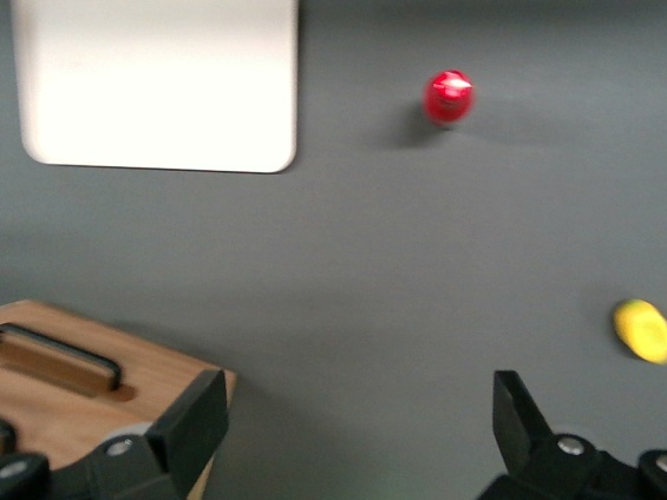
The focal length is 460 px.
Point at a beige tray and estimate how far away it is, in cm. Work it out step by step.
Location: (155, 64)
Opposite edges: (15, 65), (298, 65)
Size in the image = 298 - 15 = 283 px
True size ≈ 40.0 cm
Depth = focal length · true size / size in the image = 460 · 40.0 / 283 = 65.0 cm
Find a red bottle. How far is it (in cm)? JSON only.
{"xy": [449, 97], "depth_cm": 41.5}
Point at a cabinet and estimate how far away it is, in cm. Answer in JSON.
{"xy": [143, 382], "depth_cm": 56.8}
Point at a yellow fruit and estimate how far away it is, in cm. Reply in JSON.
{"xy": [646, 333], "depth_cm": 56.4}
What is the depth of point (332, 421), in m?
0.66
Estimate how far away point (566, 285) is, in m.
0.60
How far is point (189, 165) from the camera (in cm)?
62.2
